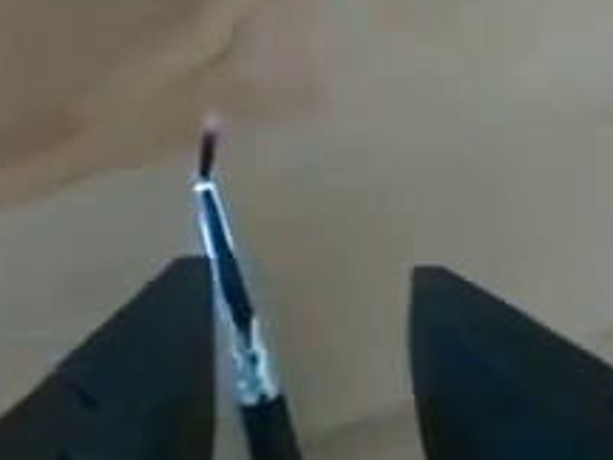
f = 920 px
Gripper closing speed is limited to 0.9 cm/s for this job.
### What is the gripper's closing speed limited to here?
The closing speed is limited to 0.9 cm/s.

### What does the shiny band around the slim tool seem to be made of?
It seems to be made of shiny, silvery metal.

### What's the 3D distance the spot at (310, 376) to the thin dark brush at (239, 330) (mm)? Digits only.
12

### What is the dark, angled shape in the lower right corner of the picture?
A gripper finger

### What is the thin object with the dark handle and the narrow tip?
It looks like a fine paintbrush.

